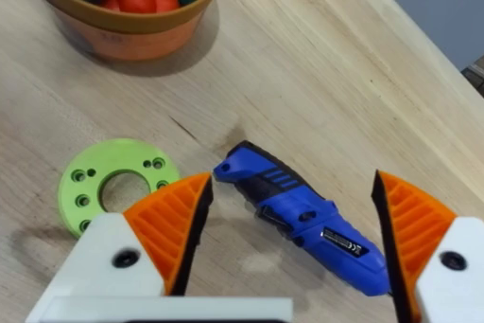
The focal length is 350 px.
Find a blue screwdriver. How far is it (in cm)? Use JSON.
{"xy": [306, 228], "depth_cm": 29.0}
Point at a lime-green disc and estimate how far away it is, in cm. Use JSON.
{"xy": [111, 180], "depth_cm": 28.5}
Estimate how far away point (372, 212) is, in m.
0.38
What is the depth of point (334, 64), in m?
0.39
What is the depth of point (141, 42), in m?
0.27
